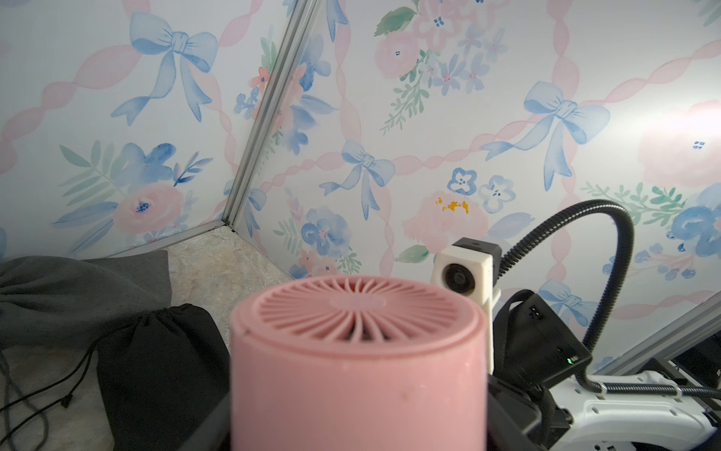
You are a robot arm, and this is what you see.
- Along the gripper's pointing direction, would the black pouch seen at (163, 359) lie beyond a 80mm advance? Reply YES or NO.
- YES.
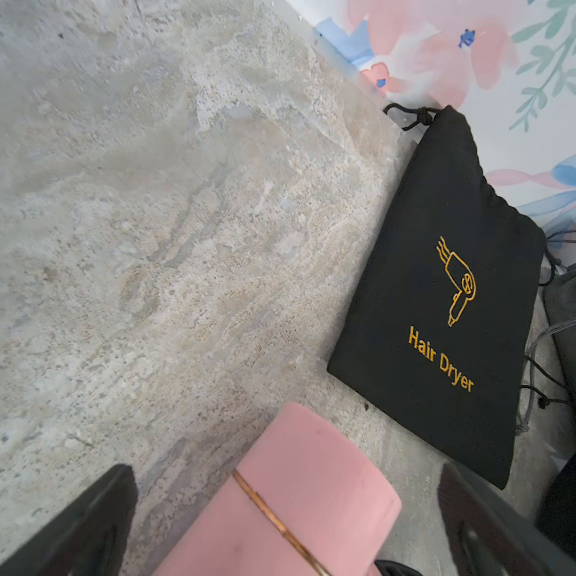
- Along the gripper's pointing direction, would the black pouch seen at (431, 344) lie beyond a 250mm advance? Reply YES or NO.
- NO.
